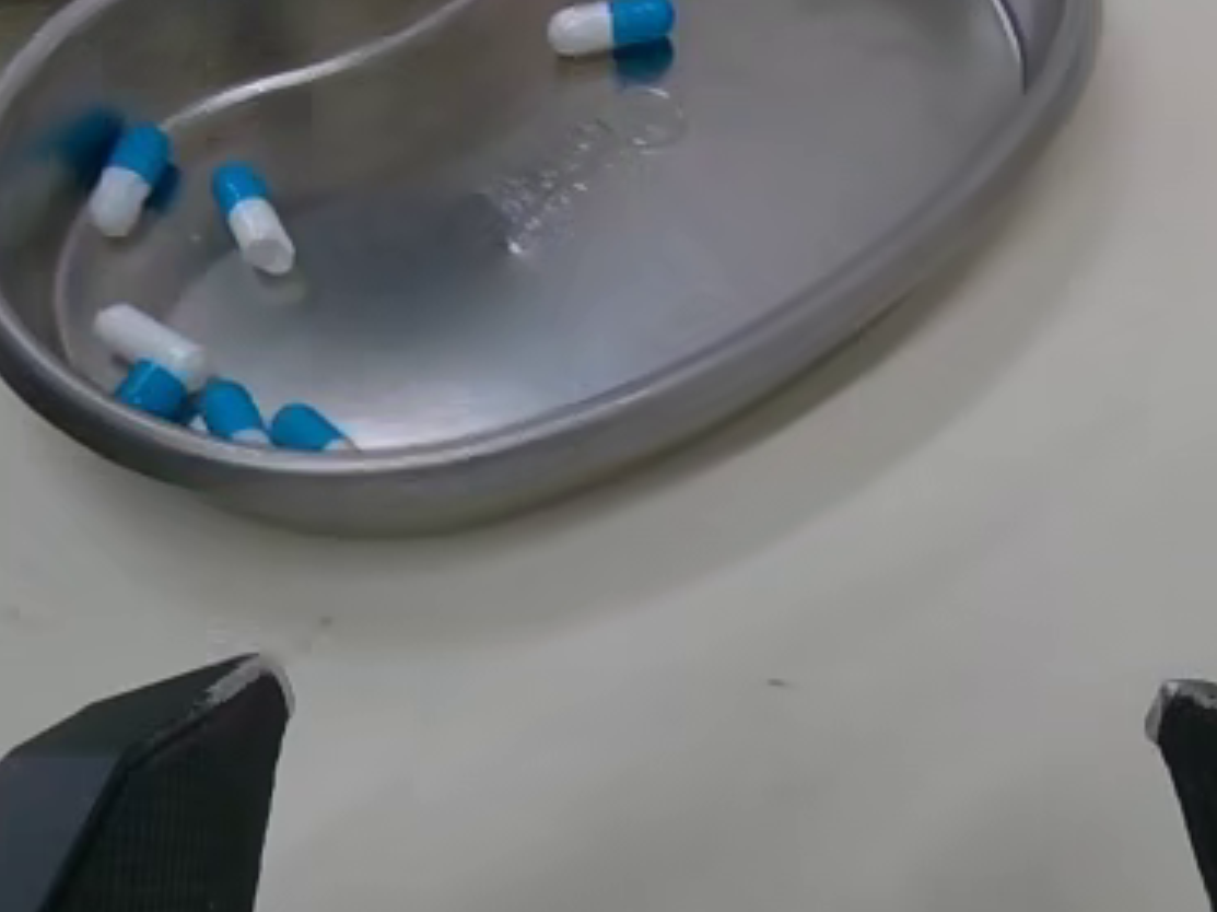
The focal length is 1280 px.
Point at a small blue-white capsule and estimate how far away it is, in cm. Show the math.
Location: (631, 21)
Opposite edges: (548, 37), (674, 12)
Apparent size = √((674 - 548)² + (37 - 12)²) = 128 px
Real size ≈ 2.1 cm
Depth = focal length · real size / apparent size = 1280 · 2.1 / 128 = 21.0 cm
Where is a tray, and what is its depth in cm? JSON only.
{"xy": [565, 267], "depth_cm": 19.8}
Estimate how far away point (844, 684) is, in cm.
16.2
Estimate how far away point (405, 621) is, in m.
0.17
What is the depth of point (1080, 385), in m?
0.18
